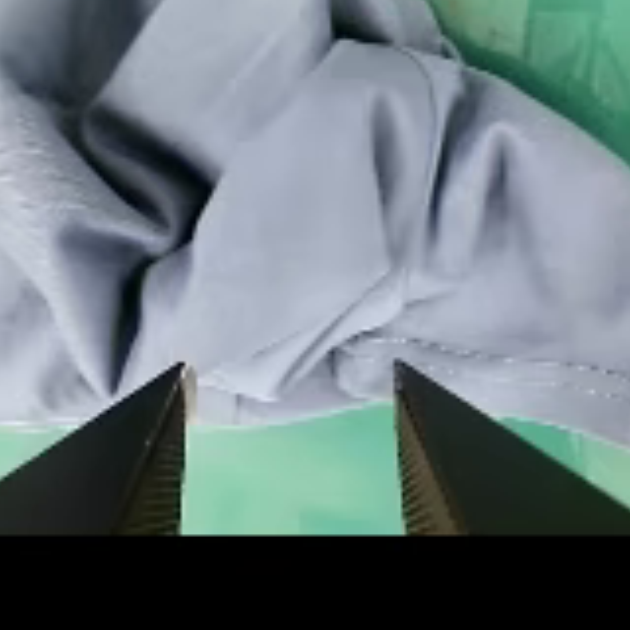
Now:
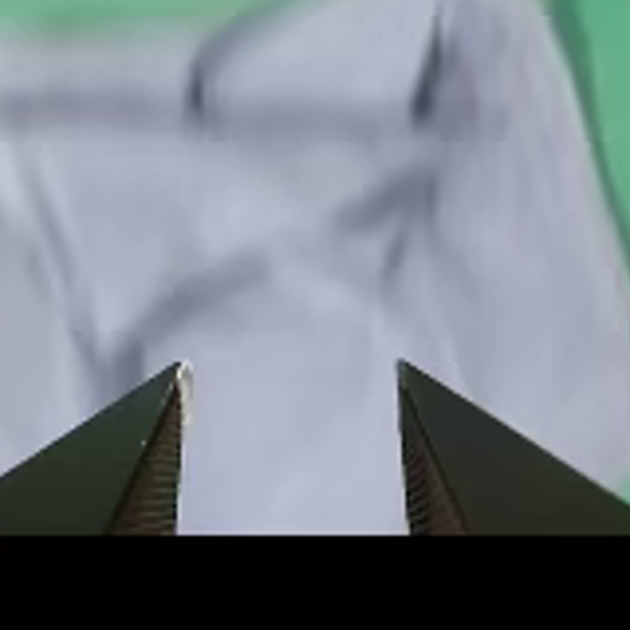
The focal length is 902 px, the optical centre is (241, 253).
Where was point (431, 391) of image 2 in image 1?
on the gripper
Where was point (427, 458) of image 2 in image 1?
on the gripper
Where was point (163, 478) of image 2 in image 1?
on the gripper
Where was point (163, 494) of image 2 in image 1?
on the gripper
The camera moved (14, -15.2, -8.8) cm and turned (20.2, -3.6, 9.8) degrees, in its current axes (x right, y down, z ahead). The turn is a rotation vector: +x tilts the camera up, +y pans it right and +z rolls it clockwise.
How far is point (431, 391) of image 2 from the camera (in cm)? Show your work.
In image 1: it moves with the camera, so can't triangulate
Estimated depth ≈ 15.0 cm
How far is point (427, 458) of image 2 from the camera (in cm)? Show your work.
In image 1: it moves with the camera, so can't triangulate
Estimated depth ≈ 14.0 cm
